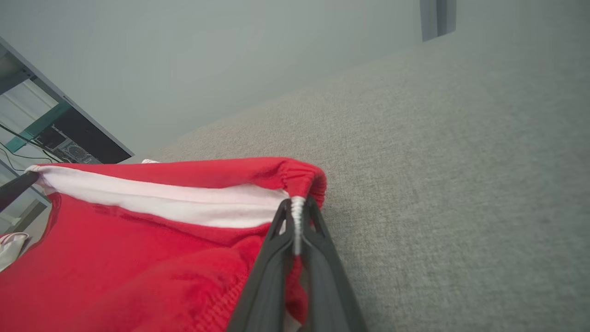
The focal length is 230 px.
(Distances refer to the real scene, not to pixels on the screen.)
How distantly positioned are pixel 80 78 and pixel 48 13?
6.24 inches

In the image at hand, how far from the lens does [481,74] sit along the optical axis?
16.2 centimetres

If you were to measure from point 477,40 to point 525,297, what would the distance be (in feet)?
0.739

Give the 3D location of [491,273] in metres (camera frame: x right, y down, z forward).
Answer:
(0.075, 0.034, 0.084)

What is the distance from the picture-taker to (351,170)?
0.480ft

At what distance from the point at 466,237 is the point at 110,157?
1681 mm

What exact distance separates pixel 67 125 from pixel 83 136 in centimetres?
8.6

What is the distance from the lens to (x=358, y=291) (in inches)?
3.88

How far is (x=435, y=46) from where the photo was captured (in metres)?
0.220

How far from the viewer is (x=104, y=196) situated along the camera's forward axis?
0.656ft

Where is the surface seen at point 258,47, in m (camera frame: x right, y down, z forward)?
(-0.083, -0.314, 0.515)

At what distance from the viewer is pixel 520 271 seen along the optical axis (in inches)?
3.17

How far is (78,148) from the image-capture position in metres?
1.155

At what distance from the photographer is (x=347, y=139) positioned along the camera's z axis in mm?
169

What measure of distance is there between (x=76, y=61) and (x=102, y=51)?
0.092 meters

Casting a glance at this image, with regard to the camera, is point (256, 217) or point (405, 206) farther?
point (256, 217)

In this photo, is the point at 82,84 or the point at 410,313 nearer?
the point at 410,313

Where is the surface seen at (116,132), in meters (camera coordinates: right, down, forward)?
(-0.579, -0.171, 0.726)

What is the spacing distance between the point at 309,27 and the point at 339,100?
1.198ft

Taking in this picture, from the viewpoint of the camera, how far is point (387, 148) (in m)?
0.147

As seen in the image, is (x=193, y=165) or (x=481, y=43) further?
(x=481, y=43)

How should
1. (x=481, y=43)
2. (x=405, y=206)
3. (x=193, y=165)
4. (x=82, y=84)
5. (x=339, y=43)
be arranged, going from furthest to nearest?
1. (x=82, y=84)
2. (x=339, y=43)
3. (x=481, y=43)
4. (x=193, y=165)
5. (x=405, y=206)

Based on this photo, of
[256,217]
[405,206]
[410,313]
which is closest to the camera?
[410,313]
